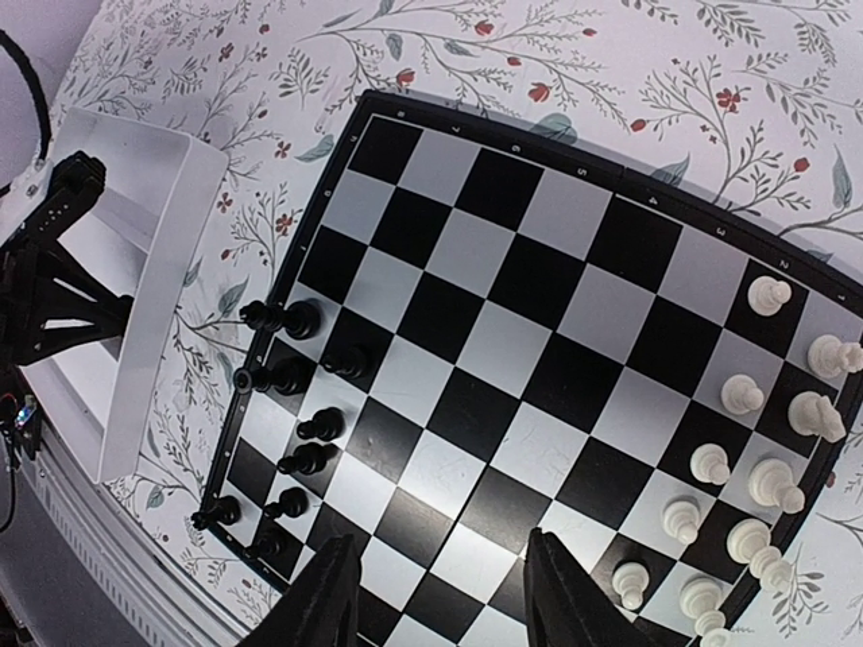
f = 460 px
Operator: Gripper needs to face the chessboard seen at 526,330. What's the shift across and up/down in inches? Leave out the unit. Positive means right and up.
Robot: 1.5, 0.1
Operator: Check the distance from my fingertips to the black pawn seen at 325,425. Report lengths in inches. Leave out the unit.
Robot: 5.0
Operator: Quick check: fingertips to the chessboard seen at 526,330, along the approach axis, how far in inches? Leave out the unit.
Robot: 4.2
